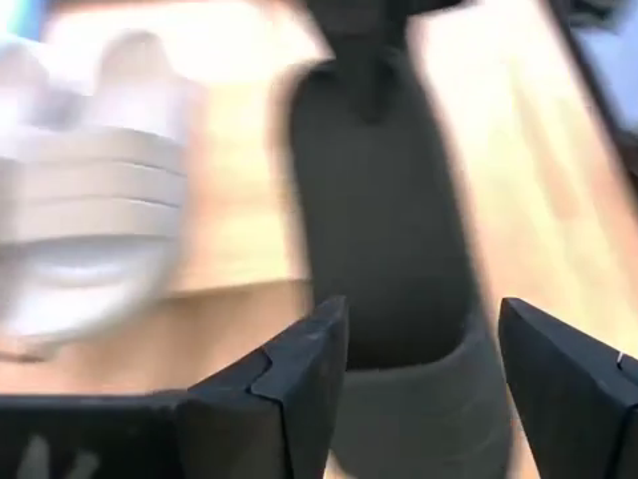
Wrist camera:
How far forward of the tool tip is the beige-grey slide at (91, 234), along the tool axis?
Roughly 14.4cm ahead of the tips.

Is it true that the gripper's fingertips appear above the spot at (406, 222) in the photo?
No.

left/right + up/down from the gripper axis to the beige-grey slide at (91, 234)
Aligning the claw with the beige-grey slide at (91, 234) in the end effector's frame takes 18.5cm to the left and 2.6cm down.

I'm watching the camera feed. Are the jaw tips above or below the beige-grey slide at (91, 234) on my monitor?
In the photo, the jaw tips are below the beige-grey slide at (91, 234).

